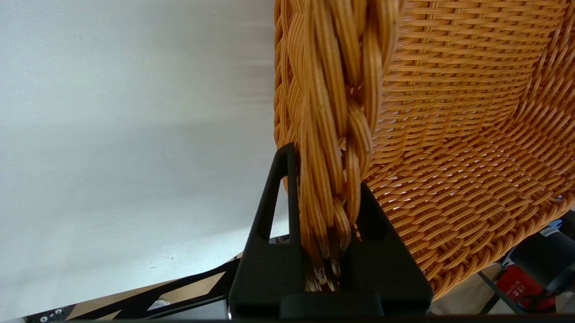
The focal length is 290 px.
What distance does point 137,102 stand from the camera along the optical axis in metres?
0.160

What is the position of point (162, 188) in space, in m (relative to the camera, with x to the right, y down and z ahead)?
(-0.087, 0.016, 0.194)

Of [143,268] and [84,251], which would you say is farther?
[143,268]

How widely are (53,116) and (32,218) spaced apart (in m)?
0.070

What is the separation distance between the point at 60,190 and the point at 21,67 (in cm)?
7.1

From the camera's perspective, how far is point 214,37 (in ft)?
0.515

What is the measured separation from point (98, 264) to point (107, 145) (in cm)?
9.8

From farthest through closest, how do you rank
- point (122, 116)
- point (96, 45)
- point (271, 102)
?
point (271, 102) > point (122, 116) > point (96, 45)

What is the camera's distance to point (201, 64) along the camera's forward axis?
162 mm

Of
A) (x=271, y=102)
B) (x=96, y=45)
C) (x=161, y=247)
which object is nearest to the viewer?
(x=96, y=45)

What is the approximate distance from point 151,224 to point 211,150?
7.1 cm

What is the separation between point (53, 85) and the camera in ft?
0.465

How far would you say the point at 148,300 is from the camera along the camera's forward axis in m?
0.291

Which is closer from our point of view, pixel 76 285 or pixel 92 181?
pixel 92 181

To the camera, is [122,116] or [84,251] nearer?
[122,116]

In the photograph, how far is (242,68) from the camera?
0.172m

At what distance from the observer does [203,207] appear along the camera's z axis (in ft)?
0.702

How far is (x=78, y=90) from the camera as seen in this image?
0.481ft

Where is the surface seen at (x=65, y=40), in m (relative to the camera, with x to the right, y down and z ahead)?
(-0.106, -0.059, 0.135)

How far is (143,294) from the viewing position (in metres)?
0.290

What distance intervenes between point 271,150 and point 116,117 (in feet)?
0.320

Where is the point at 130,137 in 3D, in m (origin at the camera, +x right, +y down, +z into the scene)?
(-0.095, -0.016, 0.169)
